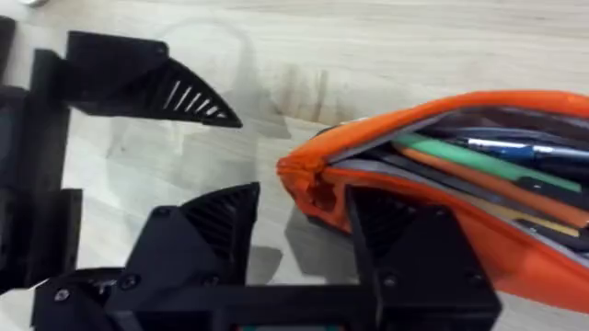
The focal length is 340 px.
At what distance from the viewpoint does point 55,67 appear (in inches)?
6.93

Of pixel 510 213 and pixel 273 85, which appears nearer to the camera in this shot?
pixel 510 213

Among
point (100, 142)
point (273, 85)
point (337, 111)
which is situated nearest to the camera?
point (337, 111)

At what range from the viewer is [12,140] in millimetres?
164

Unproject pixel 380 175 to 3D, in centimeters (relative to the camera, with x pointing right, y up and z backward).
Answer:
(4.5, -0.8, -18.5)

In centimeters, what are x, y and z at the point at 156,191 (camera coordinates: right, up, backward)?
(-14.6, -3.2, -34.6)

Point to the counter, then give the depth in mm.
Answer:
[276,55], 310 mm

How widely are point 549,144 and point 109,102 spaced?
254 mm

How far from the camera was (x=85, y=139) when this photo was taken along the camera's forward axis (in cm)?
39.8

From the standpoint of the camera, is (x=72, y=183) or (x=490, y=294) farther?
(x=72, y=183)

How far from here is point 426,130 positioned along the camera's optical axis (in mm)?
214

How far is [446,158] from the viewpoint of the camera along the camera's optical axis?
20.8cm

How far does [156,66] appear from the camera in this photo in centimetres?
19.7

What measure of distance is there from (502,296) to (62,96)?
11.51 inches

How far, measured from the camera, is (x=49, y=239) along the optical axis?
18.5cm

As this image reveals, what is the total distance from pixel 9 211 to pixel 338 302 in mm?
168

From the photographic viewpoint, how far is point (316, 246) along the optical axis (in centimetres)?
27.4
